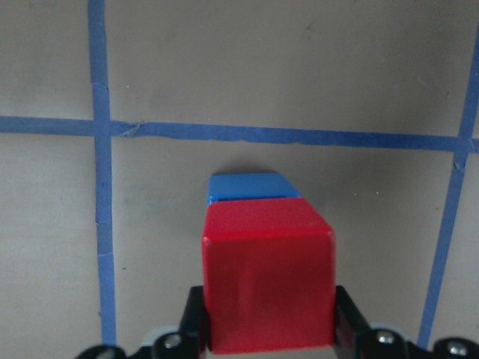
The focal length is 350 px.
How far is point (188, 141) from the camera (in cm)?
22.0
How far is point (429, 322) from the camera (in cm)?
26.6
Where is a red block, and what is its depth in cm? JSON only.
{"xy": [266, 276], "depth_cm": 12.7}
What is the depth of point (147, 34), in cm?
20.4
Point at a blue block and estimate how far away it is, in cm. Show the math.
Location: (247, 188)
Endpoints: (207, 190), (289, 183)
Size in the image = √((289 − 207)² + (190 − 183)²) = 82 px
True size ≈ 4.8 cm
Depth = focal length × true size / size in the image = 350 × 4.8 / 82 = 20.5 cm
